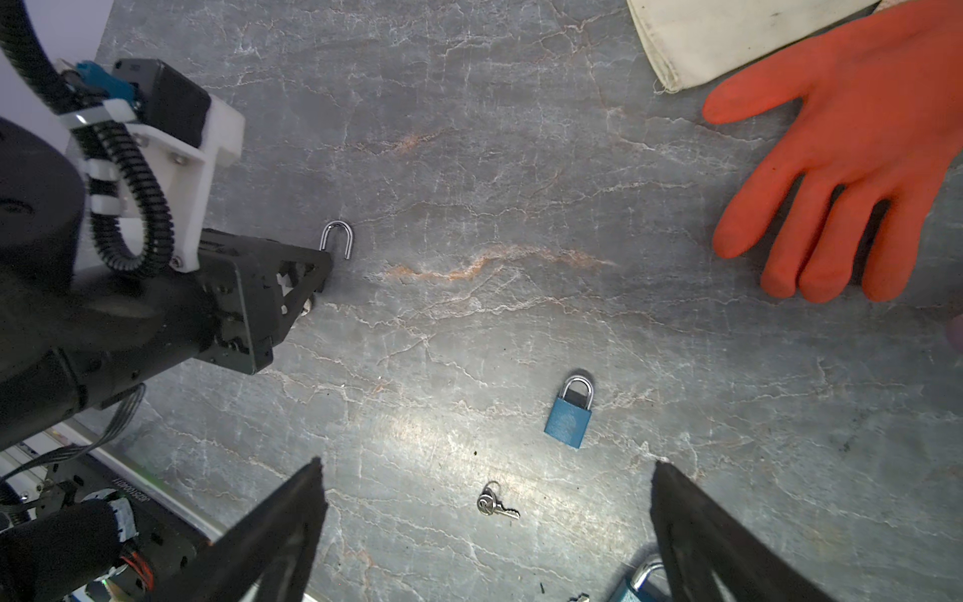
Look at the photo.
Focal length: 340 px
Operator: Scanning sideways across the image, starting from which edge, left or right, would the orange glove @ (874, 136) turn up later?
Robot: left
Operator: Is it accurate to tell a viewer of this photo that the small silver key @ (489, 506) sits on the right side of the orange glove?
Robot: no
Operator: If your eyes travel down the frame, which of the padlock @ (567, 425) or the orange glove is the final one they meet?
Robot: the padlock
